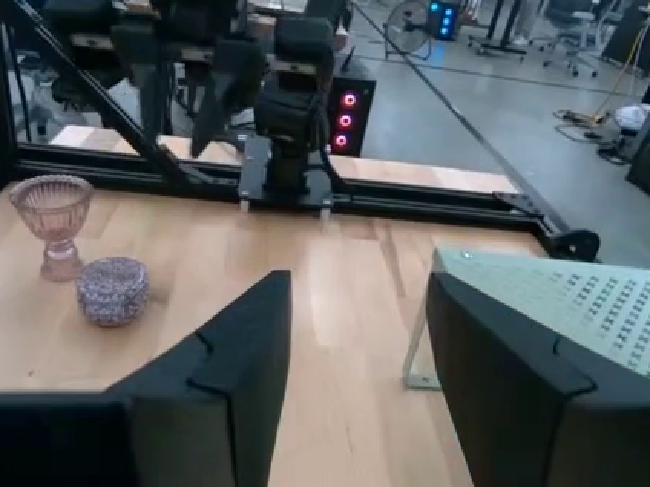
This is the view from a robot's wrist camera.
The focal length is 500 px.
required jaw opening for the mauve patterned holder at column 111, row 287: 58 mm
